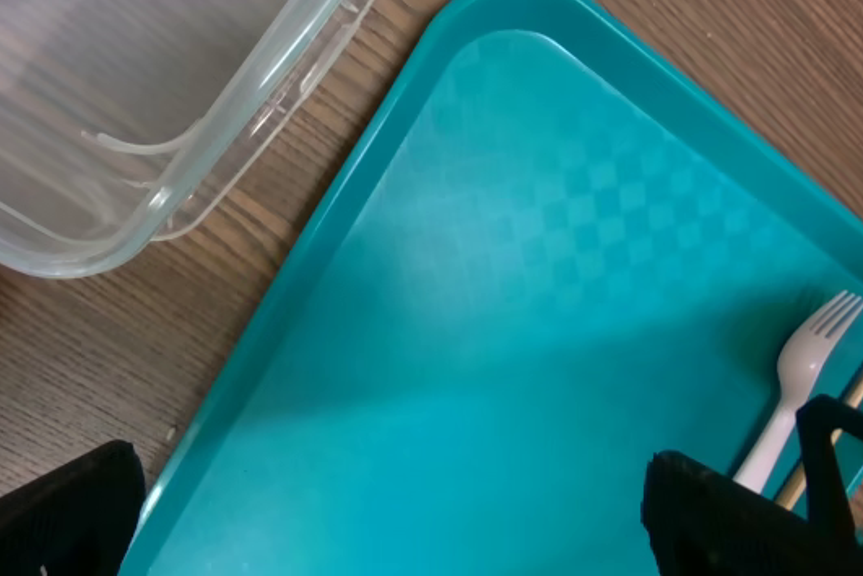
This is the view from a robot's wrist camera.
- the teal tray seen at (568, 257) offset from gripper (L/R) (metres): right: 0.08
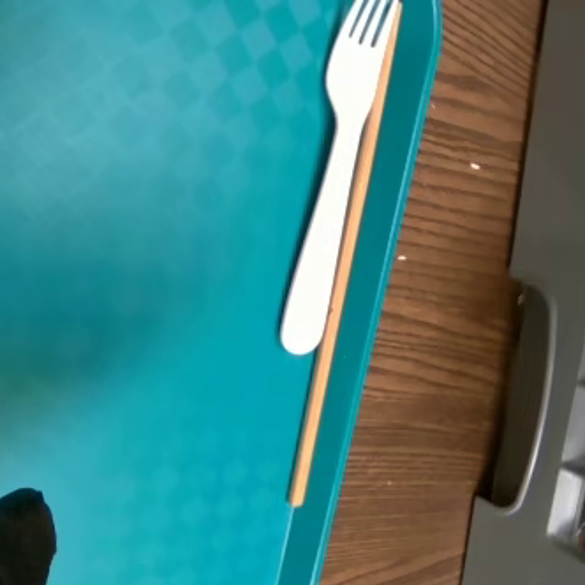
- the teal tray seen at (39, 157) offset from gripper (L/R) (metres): left: 0.10
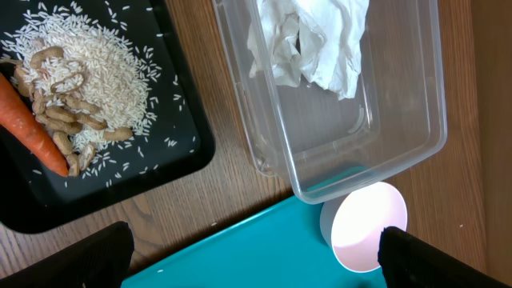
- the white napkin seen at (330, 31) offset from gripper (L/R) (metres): right: 0.07
